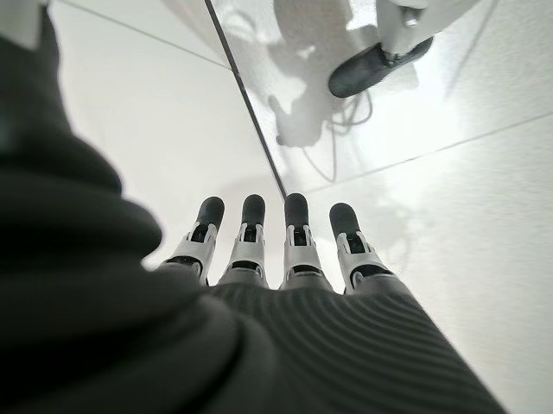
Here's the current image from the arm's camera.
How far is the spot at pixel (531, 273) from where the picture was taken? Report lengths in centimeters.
Approximately 50.5 centimeters.

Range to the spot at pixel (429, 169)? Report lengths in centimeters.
That's 52.4 centimeters.

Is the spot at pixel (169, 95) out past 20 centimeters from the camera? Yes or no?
Yes

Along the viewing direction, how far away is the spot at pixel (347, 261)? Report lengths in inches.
4.0 inches, roughly.

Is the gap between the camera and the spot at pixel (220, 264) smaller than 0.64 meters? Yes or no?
Yes

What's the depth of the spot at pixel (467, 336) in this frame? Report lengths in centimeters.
Approximately 54.6 centimeters.

